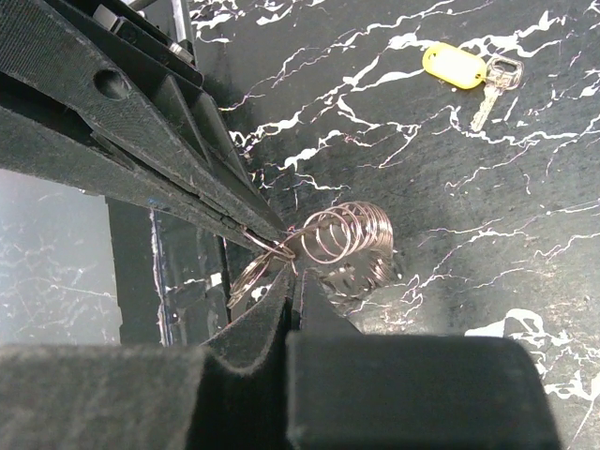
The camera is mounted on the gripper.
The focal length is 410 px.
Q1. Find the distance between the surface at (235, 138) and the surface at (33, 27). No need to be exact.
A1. about 0.25 meters

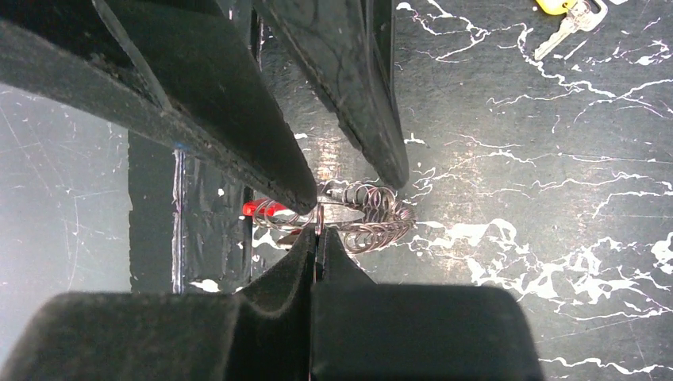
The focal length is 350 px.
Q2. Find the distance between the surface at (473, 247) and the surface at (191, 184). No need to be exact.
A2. about 0.25 meters

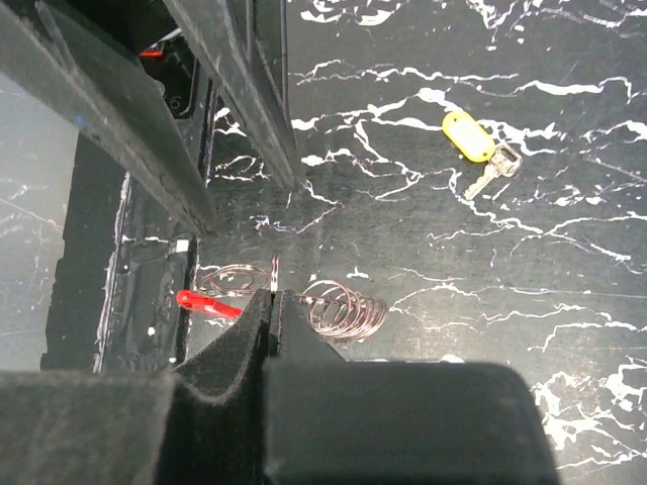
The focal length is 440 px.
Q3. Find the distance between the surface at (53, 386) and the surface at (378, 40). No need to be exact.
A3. about 0.40 meters

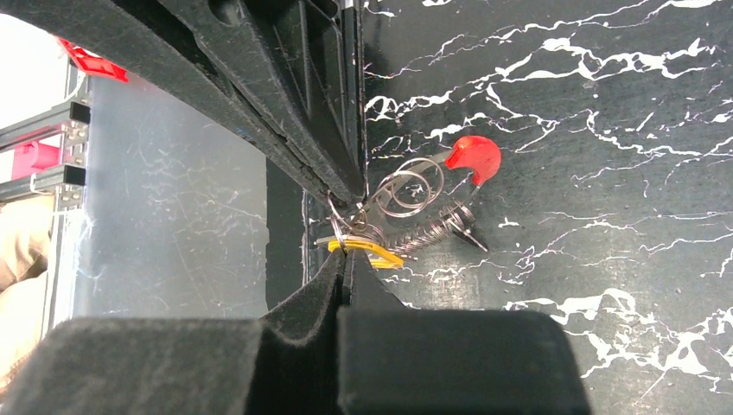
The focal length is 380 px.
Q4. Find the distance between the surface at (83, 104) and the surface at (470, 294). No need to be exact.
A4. about 0.69 meters

